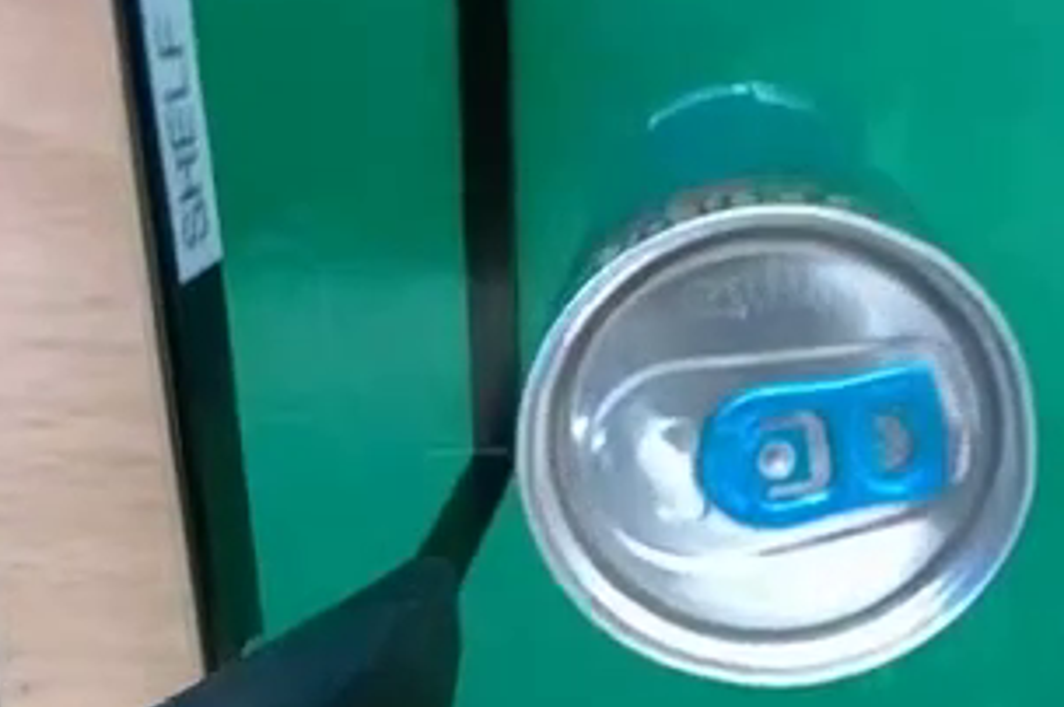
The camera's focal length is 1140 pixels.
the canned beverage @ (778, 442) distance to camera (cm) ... 12.0
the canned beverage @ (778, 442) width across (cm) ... 5.3
